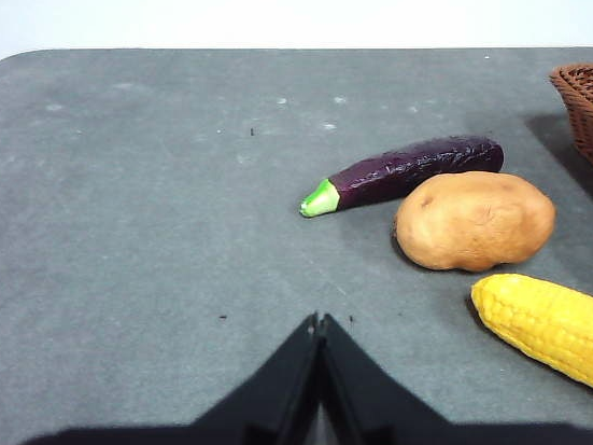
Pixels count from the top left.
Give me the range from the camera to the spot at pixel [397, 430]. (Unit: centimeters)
5.6 centimeters
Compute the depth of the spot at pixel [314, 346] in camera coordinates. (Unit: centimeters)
11.0 centimeters
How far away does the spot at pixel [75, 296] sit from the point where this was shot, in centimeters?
29.7 centimeters
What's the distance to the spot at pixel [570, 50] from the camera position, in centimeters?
70.1 centimeters
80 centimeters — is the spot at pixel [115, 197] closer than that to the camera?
yes
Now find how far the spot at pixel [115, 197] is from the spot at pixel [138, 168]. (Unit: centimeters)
4.7 centimeters
